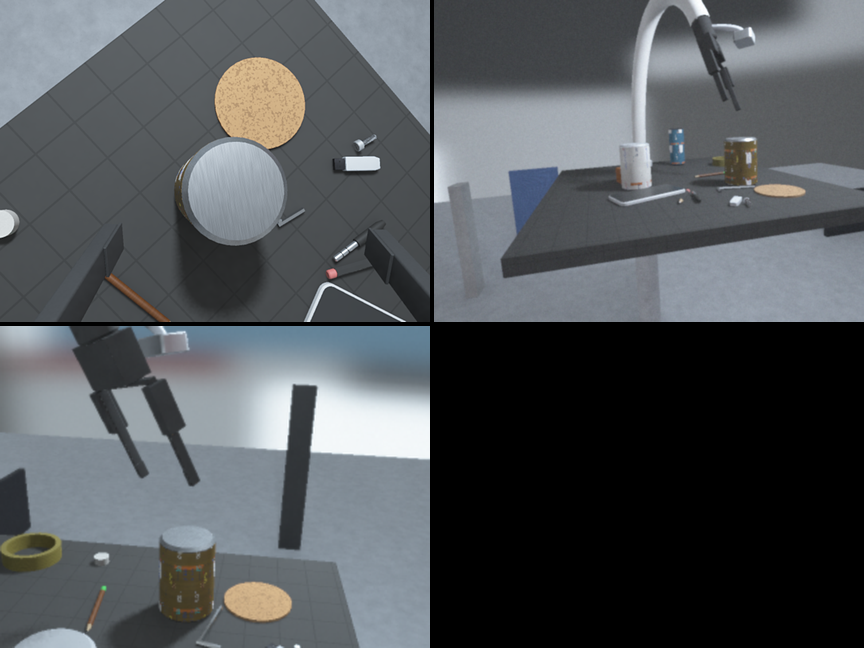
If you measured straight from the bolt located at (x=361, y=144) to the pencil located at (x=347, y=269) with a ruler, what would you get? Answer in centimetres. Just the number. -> 13.0
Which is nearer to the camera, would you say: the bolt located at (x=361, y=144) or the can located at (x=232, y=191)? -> can
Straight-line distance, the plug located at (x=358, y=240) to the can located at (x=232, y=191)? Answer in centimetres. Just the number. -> 19.2
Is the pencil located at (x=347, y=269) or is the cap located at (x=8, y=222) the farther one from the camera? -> pencil
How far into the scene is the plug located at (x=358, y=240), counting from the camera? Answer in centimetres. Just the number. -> 34.6
